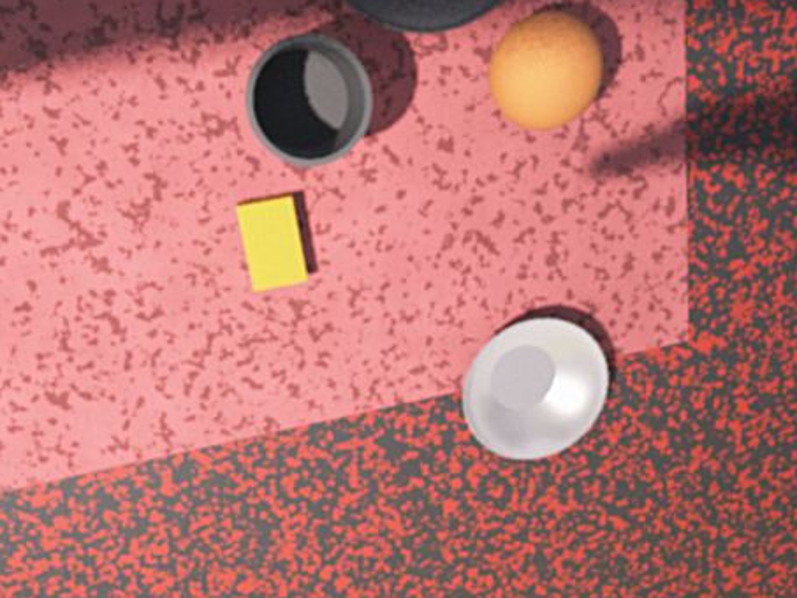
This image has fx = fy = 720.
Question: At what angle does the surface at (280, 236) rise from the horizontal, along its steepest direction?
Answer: About 0°

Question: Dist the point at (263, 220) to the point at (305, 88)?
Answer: About 8.4 cm

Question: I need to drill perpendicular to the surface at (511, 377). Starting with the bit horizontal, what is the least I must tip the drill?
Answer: About 90°

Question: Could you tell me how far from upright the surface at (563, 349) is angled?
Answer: About 54°

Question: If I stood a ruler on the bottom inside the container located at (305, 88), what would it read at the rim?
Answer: About 6.4 cm

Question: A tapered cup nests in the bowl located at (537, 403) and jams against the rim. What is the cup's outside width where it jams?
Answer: About 10.3 cm

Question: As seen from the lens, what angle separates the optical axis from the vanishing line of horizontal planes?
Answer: About 70°

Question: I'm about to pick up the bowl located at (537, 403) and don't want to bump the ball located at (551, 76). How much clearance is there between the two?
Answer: About 12.4 cm

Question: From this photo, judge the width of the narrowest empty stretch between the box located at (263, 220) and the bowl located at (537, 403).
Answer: About 12.5 cm

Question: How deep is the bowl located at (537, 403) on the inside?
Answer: About 2.5 cm

